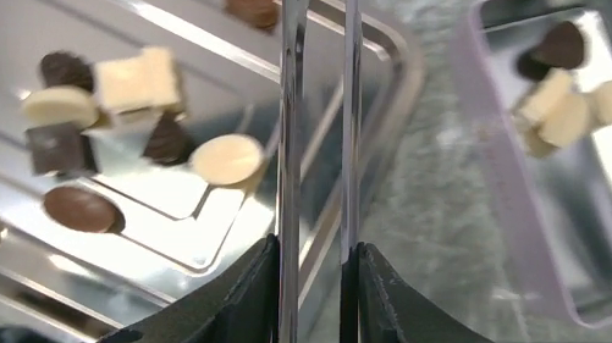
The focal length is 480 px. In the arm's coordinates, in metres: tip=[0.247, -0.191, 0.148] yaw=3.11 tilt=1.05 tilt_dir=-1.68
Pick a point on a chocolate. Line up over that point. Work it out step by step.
Chocolate: pixel (62, 68)
Spot straight below the gripper: (297, 261)
Offset right in the picture ≈ -0.136 m
Offset up in the picture ≈ 0.105 m
Picture right, in the arm's axes = (cos(yaw), sin(yaw)) = (cos(3.11), sin(3.11)) = (-1.000, 0.032)
Picture up, in the arm's axes = (-sin(yaw), cos(yaw)) = (-0.032, -1.000)
Move = offset right * picture right + offset up * picture up = -0.136 * (-1.000, 0.032) + 0.105 * (-0.032, -1.000) = (0.133, -0.109) m
Target = tip + move = (0.247, -0.191) + (0.133, -0.109) = (0.380, -0.300) m
Distance to move = sqrt(0.133^2 + (-0.109)^2) = 0.172 m
Lined up before moving (within 0.02 m)? 0.172 >= 0.02, so no
